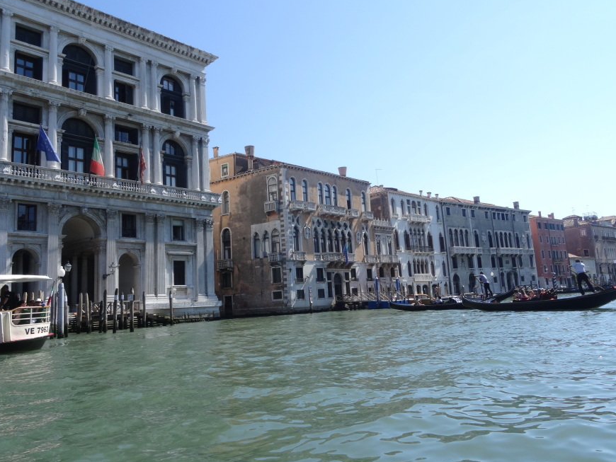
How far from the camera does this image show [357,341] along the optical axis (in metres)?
13.8

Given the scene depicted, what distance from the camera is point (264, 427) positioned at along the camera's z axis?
5515 mm

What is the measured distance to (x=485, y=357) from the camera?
959 centimetres

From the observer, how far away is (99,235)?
24.8 meters

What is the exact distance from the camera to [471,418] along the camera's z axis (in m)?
5.49

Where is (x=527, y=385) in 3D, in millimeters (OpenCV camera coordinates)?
(2809, 1976, 6965)

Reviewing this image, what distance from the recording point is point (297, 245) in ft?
118

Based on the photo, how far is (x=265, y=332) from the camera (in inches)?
728

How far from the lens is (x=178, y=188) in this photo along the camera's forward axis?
91.7 feet

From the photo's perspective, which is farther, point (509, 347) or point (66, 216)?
point (66, 216)

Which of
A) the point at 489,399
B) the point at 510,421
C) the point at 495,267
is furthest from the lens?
the point at 495,267

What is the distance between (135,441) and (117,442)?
176 mm

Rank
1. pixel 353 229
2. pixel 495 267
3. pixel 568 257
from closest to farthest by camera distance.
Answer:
pixel 353 229 < pixel 495 267 < pixel 568 257

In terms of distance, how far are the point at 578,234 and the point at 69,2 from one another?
210 feet

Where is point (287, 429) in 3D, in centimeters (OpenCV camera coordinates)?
(-21, 199, 540)

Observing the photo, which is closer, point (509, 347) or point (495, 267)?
point (509, 347)

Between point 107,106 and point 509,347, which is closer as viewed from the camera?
point 509,347

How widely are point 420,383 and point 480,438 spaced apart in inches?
104

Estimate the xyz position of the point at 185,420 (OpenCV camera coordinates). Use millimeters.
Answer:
(-1350, 2093, 5953)

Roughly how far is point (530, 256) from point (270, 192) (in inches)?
1397

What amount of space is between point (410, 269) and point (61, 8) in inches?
1259

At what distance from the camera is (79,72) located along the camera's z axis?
84.2ft

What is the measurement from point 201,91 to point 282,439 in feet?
92.7
